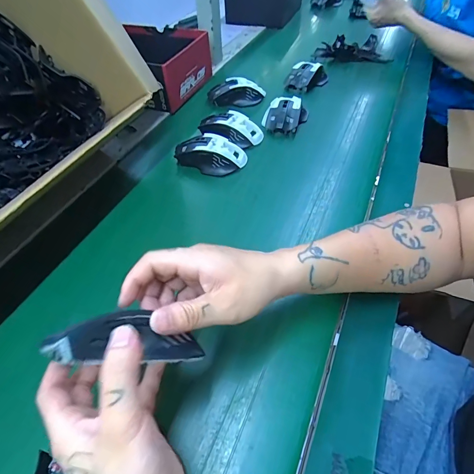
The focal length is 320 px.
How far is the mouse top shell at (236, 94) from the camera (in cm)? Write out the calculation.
Opposite edges: (207, 93), (266, 93)
Real span ≈ 11.6 cm
Span in pixels = 266 - 207 = 59 px
Depth = focal length · real span / span in pixels = 320 · 11.6 / 59 = 62.9 cm
